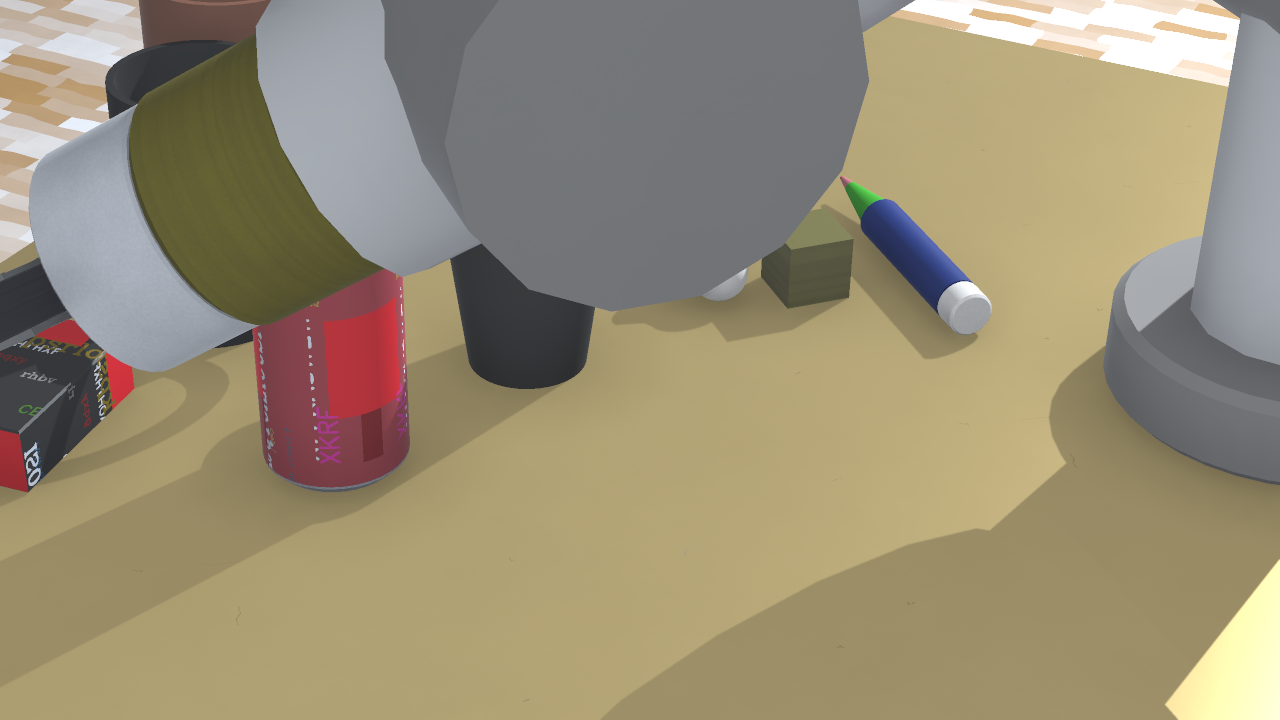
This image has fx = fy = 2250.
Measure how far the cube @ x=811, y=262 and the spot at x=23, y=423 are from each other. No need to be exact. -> 315 millimeters
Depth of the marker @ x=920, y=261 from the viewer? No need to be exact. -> 918 millimeters
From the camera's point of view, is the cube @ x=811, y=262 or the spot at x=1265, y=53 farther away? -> the cube @ x=811, y=262
